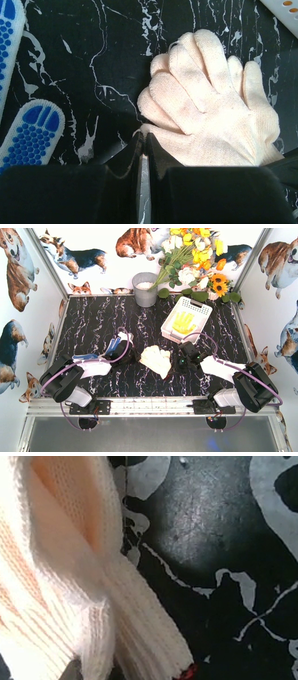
[request] Which is further into the scene, the spot at (9, 489) or the spot at (53, 656)? Format: JSON
[reply] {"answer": "spot at (53, 656)"}
[request] How far are the spot at (9, 489) and the spot at (109, 550) from each other? I need it in centimetres. Format: JSON
[reply] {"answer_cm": 2.8}
[request] Calculate the distance from the spot at (64, 573) to the spot at (89, 599). I need it in centimetres. Format: JSON
[reply] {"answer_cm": 0.9}
[request] In three-dimensional space, how far apart are the spot at (122, 546) and the spot at (152, 528)? I need it in centimetres. Format: JSON
[reply] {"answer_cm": 1.1}
[request] Is the spot at (152, 528) more distant from the camera than 8.6 centimetres? Format: JSON
[reply] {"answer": true}
[request] The spot at (122, 546) is how far from the camera? I need it in centimetres. Format: JSON
[reply] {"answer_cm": 12.4}
[request] How far away from the viewer does the spot at (109, 550) sit? I need it in centimetres. Format: JSON
[reply] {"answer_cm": 11.4}
[request] Range to the spot at (89, 599)? I need it in centimetres. Format: JSON
[reply] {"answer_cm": 11.0}
